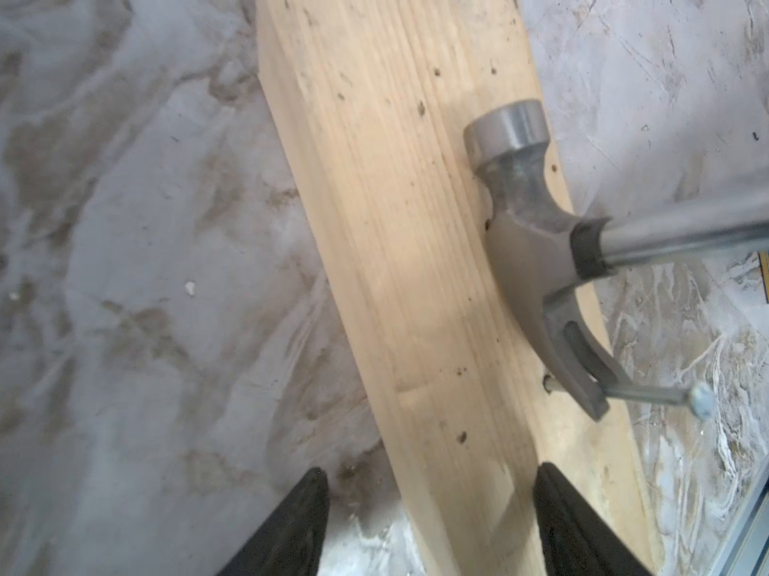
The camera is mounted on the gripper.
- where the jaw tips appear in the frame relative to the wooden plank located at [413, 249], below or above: below
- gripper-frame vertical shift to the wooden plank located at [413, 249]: 6.0 centimeters up
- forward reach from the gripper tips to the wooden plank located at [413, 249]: 2.0 centimeters
